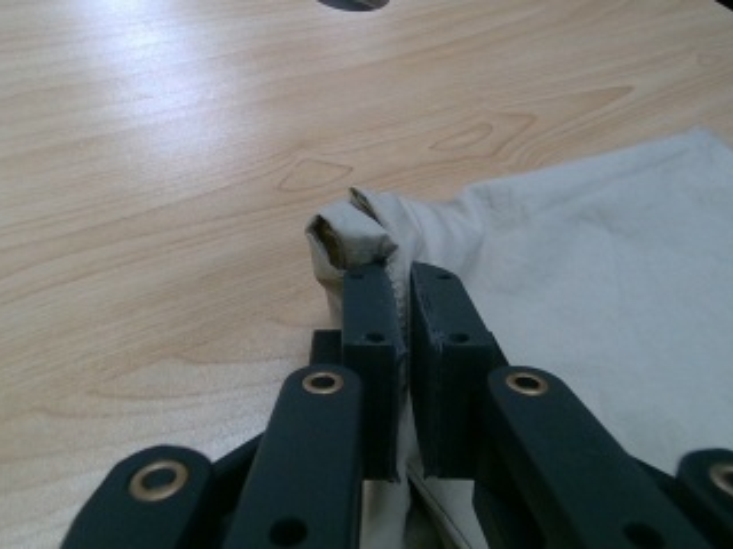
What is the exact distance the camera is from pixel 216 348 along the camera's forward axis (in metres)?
0.144

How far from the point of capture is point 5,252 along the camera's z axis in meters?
0.152

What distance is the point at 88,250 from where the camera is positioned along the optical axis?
0.516 ft

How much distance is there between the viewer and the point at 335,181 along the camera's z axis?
19.2cm

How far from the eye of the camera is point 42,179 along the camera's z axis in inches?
6.76

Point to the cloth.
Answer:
(353, 234)

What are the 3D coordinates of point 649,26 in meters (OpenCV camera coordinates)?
(0.177, -0.156, 0.314)

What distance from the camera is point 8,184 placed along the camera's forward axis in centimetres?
16.8

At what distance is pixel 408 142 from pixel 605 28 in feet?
0.599

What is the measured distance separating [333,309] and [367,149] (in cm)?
8.5

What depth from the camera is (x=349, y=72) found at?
0.237 meters

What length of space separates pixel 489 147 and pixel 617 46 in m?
0.142

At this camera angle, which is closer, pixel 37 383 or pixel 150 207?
pixel 37 383

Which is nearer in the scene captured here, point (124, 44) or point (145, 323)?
point (145, 323)

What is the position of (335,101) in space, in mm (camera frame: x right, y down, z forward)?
(-14, -77, 222)

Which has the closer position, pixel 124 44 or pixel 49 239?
pixel 49 239

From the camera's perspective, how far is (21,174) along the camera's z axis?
0.171 metres

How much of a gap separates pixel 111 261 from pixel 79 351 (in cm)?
3.2
